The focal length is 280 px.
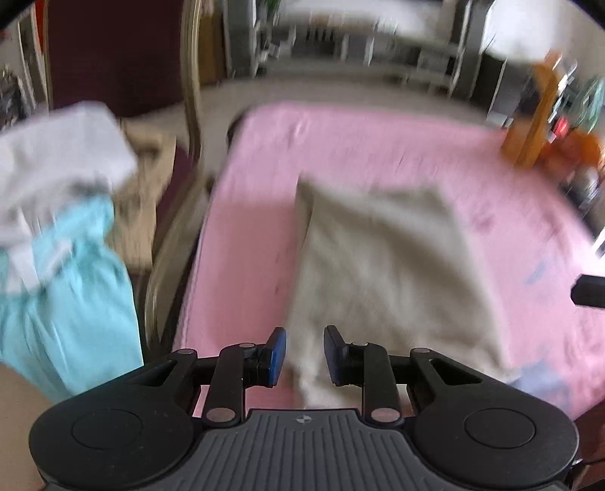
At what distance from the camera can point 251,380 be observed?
0.094 m

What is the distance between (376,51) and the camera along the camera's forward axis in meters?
1.766

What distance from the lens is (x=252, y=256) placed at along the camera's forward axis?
0.981 feet

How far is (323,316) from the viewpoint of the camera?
9.42 inches

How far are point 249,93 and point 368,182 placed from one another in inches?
68.93

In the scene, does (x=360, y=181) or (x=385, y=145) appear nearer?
(x=360, y=181)

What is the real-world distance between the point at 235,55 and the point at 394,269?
2.301m

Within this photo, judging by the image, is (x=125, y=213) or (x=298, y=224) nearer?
(x=125, y=213)

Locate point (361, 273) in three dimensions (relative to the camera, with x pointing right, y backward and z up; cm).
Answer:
(5.3, -25.6, -0.6)

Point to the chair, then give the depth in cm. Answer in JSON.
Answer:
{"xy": [190, 113], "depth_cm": 38.0}

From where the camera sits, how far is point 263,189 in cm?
37.0

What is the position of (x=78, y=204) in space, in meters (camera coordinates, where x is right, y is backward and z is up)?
(-0.210, -0.195, 0.058)

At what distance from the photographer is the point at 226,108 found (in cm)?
149.1

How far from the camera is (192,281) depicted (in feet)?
0.903

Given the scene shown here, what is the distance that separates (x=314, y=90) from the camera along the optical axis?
5.597ft

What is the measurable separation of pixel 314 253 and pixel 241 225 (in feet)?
0.351

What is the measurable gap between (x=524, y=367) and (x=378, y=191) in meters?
0.286

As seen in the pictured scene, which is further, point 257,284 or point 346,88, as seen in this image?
point 346,88

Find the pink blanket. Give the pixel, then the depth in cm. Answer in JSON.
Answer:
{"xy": [340, 147], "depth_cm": 44.7}
